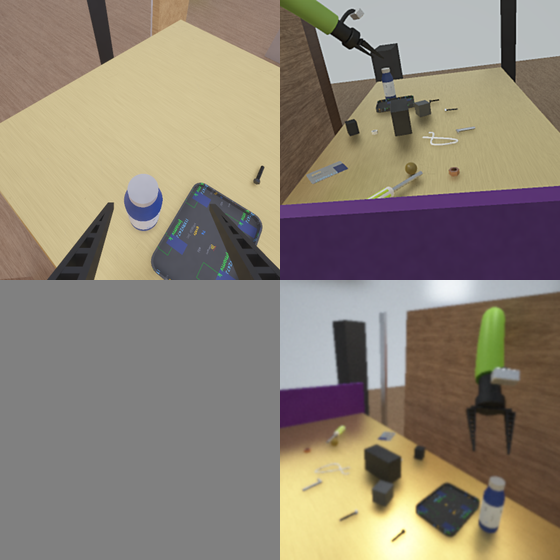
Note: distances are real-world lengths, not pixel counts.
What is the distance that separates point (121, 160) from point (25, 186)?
0.150 metres

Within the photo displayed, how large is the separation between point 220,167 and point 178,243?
5.60 inches

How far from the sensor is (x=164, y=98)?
41.9cm

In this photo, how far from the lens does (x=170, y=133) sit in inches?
14.58

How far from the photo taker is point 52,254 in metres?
0.272

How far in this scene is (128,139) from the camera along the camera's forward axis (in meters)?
0.365

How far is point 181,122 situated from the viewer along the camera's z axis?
1.257 feet

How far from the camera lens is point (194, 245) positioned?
0.872 feet

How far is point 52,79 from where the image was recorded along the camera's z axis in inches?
66.59

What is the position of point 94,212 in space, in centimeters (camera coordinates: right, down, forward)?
(-6.6, 10.7, 29.8)

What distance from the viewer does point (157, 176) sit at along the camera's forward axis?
0.326 meters

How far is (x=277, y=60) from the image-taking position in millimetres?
1770

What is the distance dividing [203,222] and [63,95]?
0.361 meters

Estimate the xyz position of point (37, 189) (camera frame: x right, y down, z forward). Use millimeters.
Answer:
(-157, 77, 320)

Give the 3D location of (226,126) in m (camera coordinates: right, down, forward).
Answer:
(0.169, -0.026, 0.375)

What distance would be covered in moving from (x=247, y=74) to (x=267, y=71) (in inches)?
2.23
